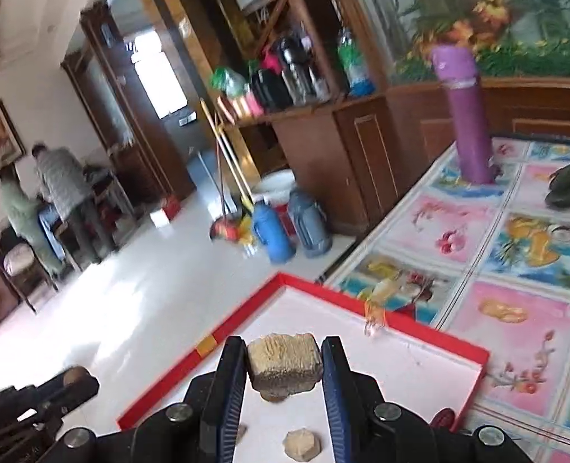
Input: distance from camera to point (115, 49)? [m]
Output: 2.99 metres.
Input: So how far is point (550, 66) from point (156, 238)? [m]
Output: 3.13 metres.
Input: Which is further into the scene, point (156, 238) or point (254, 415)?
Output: Point (156, 238).
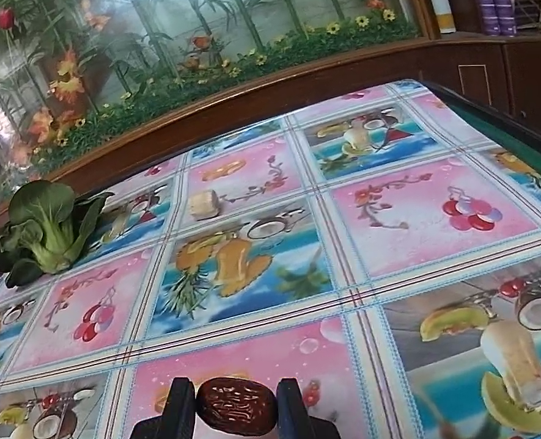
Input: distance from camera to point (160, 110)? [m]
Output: 1.23 metres.
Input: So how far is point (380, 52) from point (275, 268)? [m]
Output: 1.12 metres.
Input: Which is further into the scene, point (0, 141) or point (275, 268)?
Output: Point (0, 141).
